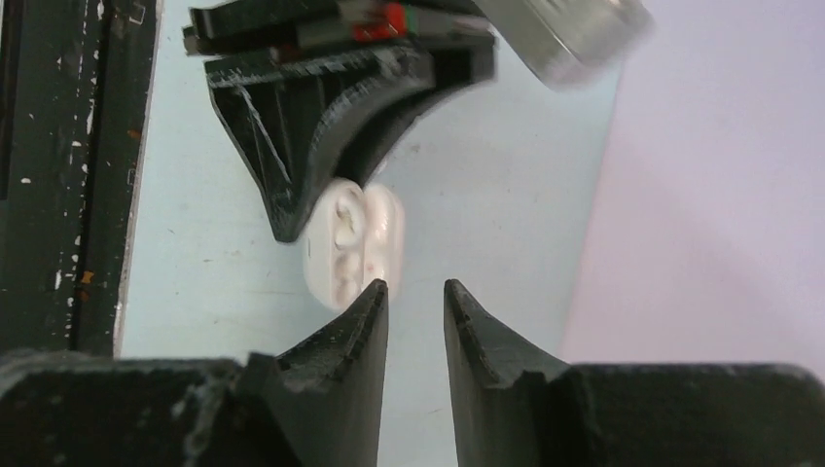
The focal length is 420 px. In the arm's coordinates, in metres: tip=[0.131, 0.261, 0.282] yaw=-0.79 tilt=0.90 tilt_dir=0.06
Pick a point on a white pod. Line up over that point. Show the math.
White pod: pixel (353, 233)
Going straight down, the gripper lands at: (331, 247)
Gap right in the image ≈ 0.012 m
Gap up in the image ≈ 0.005 m
Image right, in the arm's axes = (cos(yaw), sin(yaw)) = (cos(-0.79), sin(-0.79)) = (0.704, -0.710)
Image up, in the arm's axes = (-sin(yaw), cos(yaw)) = (0.710, 0.704)
Move = gap right × image right + gap up × image up = 0.012 × (0.704, -0.710) + 0.005 × (0.710, 0.704) = (0.012, -0.005) m
Goal = tip + move = (0.131, 0.261) + (0.012, -0.005) = (0.143, 0.256) m
Distance to move = √(0.012² + (-0.005)²) = 0.013 m
Lined up to begin with (within 0.02 m)? 0.013 < 0.02, so yes
